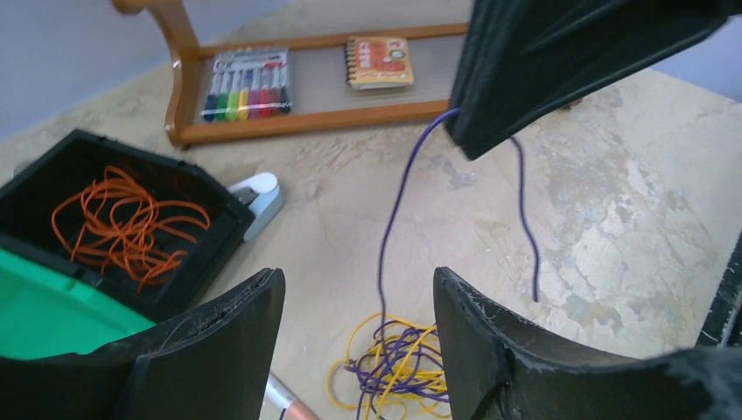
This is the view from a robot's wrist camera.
How far is the black bin at (66, 170) displaced sideways from the gripper fingers? Answer: 10.9 inches left
Given the gripper's current pointing direction, how far ahead of the fingertips is the black bin at (66, 170)? Answer: 7.0 inches
